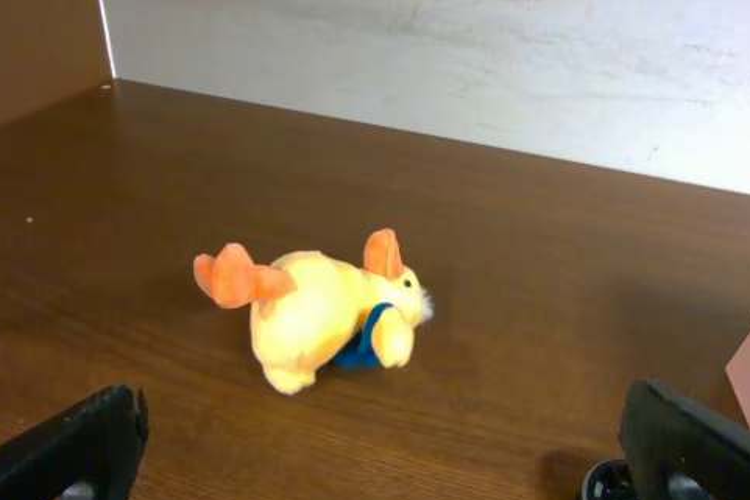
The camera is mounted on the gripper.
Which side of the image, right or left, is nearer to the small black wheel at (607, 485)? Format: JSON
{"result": "right"}
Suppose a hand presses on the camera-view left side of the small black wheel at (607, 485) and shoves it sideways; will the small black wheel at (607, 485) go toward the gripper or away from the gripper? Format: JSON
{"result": "away from the gripper"}
